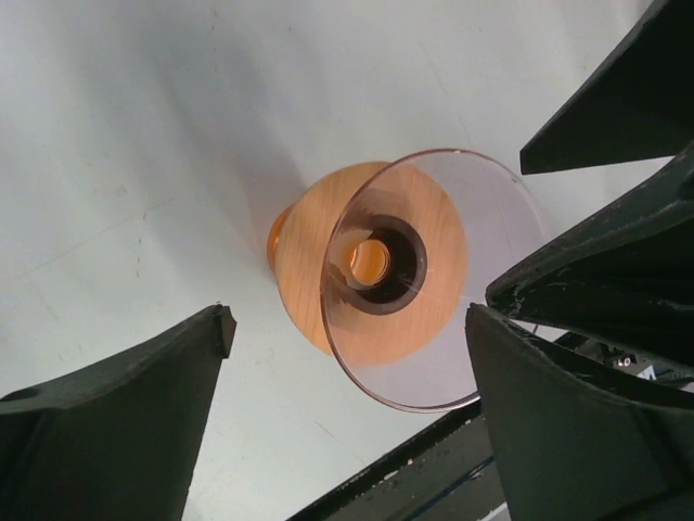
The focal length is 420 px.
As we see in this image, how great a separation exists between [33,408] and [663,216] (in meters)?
0.131

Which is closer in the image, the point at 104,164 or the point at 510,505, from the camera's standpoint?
the point at 510,505

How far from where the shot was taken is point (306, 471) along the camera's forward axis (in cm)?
40.2

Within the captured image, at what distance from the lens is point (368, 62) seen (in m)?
0.377

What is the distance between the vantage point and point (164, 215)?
0.334m

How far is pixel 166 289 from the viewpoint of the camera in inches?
13.41

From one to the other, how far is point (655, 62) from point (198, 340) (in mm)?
192

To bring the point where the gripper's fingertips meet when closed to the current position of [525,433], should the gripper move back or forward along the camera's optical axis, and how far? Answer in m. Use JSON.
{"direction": "back", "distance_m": 0.047}

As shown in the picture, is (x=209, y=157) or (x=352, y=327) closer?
(x=352, y=327)

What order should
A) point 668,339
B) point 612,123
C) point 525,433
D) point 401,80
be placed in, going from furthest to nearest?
1. point 401,80
2. point 612,123
3. point 668,339
4. point 525,433

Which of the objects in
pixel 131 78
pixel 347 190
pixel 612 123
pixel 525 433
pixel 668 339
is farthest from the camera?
pixel 131 78

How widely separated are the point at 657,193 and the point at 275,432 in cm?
36.2

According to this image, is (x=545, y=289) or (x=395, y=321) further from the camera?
(x=395, y=321)

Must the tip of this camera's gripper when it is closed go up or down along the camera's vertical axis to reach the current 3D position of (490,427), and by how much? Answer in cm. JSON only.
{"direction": "down", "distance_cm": 3.1}

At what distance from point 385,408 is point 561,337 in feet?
0.776

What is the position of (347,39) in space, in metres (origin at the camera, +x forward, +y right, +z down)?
(0.368, -0.003, -0.196)

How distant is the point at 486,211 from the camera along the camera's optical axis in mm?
230

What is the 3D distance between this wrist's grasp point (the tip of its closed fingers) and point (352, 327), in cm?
10.1

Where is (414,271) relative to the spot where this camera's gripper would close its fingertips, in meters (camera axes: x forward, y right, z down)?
(0.110, 0.041, -0.013)

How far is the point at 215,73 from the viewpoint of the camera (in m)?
0.335

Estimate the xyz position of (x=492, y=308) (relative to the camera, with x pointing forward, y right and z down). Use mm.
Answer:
(152, 51, 16)

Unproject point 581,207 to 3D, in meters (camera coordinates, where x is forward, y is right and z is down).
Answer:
(0.484, 0.265, -0.064)

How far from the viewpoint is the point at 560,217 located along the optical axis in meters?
0.474

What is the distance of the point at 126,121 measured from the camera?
31.7 centimetres

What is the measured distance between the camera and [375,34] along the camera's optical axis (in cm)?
37.6

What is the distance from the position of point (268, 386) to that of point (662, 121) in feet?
1.098

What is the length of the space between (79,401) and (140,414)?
2.1 centimetres
